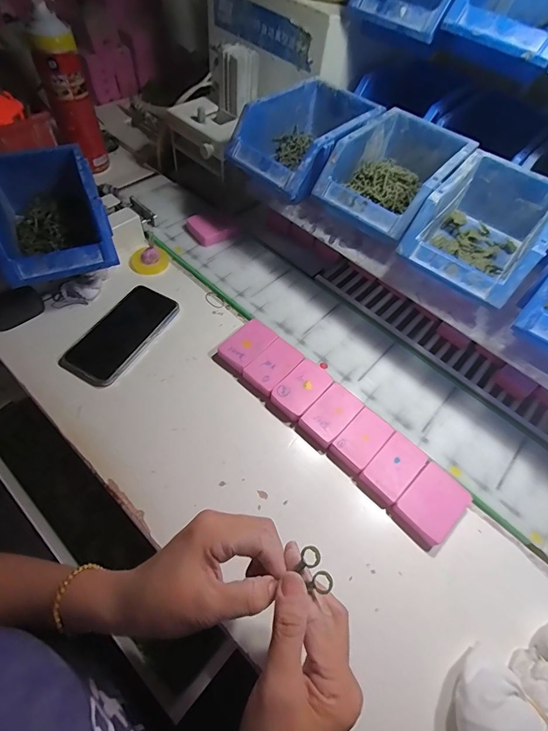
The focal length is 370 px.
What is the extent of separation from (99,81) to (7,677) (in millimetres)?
981

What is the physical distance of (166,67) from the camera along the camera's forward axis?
2.711ft

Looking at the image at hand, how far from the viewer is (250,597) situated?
23.9 centimetres

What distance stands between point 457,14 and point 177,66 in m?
0.677

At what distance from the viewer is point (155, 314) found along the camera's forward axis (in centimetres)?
48.3

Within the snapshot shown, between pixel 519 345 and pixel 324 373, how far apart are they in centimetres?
21.1

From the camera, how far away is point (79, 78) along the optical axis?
1.859 ft

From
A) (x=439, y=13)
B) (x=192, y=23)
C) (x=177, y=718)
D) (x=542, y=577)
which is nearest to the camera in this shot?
(x=177, y=718)

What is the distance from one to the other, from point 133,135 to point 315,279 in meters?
0.535

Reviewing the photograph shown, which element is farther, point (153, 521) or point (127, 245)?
point (127, 245)

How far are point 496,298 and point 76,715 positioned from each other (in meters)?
0.472

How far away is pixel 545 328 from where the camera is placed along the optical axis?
1.165 feet

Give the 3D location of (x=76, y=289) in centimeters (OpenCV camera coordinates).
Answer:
(-26.8, -10.3, 50.1)

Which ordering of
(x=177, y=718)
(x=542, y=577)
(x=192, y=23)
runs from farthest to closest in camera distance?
(x=192, y=23)
(x=542, y=577)
(x=177, y=718)

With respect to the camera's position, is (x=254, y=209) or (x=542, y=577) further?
(x=254, y=209)

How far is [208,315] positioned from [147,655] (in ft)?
1.278

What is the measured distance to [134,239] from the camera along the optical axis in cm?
55.3

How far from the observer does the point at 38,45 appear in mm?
556

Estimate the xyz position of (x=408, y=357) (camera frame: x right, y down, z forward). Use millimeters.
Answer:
(182, -11, 498)

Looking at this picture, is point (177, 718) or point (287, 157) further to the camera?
point (287, 157)

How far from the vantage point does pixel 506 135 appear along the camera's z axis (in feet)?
1.903

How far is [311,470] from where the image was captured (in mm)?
408

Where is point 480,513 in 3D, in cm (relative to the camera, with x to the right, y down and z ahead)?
(22.6, 16.2, 40.5)
